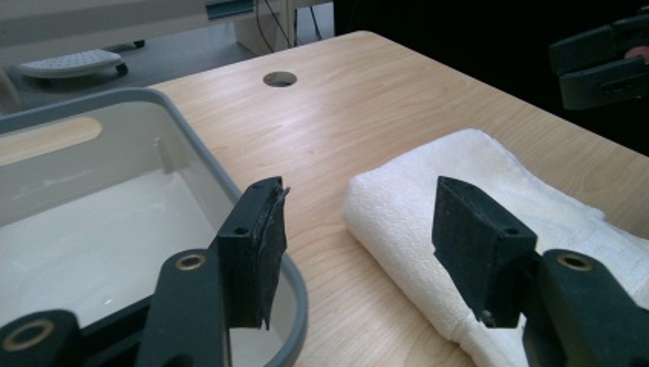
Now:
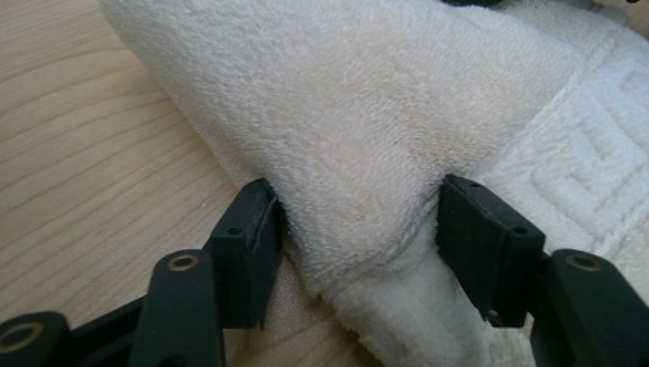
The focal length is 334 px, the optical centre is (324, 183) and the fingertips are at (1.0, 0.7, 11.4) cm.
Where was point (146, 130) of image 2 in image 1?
[348, 265]
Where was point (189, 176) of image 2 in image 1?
[370, 287]
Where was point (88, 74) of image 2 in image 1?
[320, 236]
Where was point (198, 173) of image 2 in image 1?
[374, 285]
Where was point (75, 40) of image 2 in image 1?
[312, 220]
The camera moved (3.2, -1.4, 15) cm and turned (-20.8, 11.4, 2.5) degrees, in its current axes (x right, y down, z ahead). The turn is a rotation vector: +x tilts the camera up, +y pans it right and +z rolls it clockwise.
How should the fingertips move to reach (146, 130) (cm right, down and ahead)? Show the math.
Same point in image 1: (348, 265)
Lens distortion: small
Without the rotation = (348, 265) rotated by (20.8, -11.4, -2.5) degrees = (282, 142)
Disparity in x = 282 - 146 = 136 px
Pixels from centre = 282 - 324 = -42 px
Depth = (focal length * move right - pixels from centre * move ahead) / disparity = (334 * 3.2 - (-42) * 15) / 136 = (1068.8 - (-630)) / 136 = 1698.8 / 136 = 12.5 cm
Right of the camera = (x - centre x) * depth / focal length = (146 - 324) * 12.5 / 334 = -6.7 cm
Down from the camera = (y - centre y) * depth / focal length = (130 - 183) * 12.5 / 334 = -2.0 cm
From the fingertips = (right, down, depth) - fingertips = (-6.7, -2.0, 12.5) - (1.0, 0.7, 11.4) = (-7.7, -2.7, 1.1) cm
Between the fingers? no
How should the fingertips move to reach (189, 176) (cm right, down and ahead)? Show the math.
Same point in image 1: (370, 287)
Lens distortion: small
Without the rotation = (370, 287) rotated by (20.8, -11.4, -2.5) degrees = (304, 161)
Disparity in x = 304 - 189 = 115 px
Pixels from centre = 304 - 324 = -20 px
Depth = (focal length * move right - pixels from centre * move ahead) / disparity = (334 * 3.2 - (-20) * 15) / 115 = (1068.8 - (-300)) / 115 = 1368.8 / 115 = 11.9 cm
Right of the camera = (x - centre x) * depth / focal length = (189 - 324) * 11.9 / 334 = -4.8 cm
Down from the camera = (y - centre y) * depth / focal length = (176 - 183) * 11.9 / 334 = -0.2 cm
From the fingertips = (right, down, depth) - fingertips = (-4.8, -0.2, 11.9) - (1.0, 0.7, 11.4) = (-5.8, -0.9, 0.5) cm
Between the fingers? no
